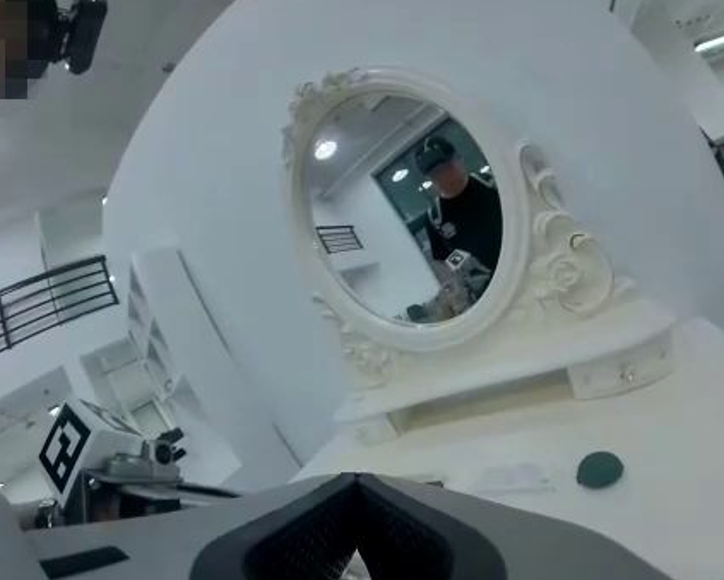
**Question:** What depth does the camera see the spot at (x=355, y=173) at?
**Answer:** The depth is 634 mm.

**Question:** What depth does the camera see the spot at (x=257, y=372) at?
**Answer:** The depth is 1091 mm.

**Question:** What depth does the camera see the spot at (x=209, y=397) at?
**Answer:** The depth is 995 mm.

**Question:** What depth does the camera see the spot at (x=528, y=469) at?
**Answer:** The depth is 257 mm.

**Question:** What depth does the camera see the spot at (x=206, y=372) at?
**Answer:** The depth is 1043 mm.

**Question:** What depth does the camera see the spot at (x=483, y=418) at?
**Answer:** The depth is 439 mm.

